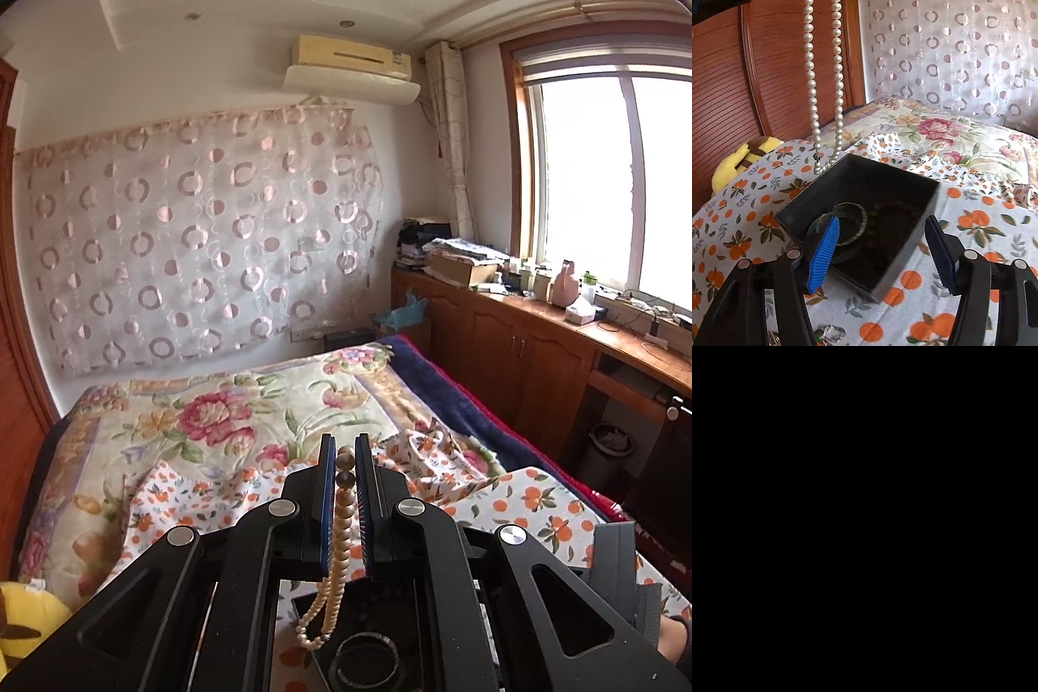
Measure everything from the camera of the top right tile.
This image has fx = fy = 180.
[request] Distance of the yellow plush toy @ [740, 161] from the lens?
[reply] 0.543 m.
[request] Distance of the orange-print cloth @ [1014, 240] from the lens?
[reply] 0.150 m.
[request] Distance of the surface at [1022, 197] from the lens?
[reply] 0.461 m.
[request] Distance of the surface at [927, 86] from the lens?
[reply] 1.750 m.
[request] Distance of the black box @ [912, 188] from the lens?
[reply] 0.194 m.
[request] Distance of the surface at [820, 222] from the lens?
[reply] 0.213 m.
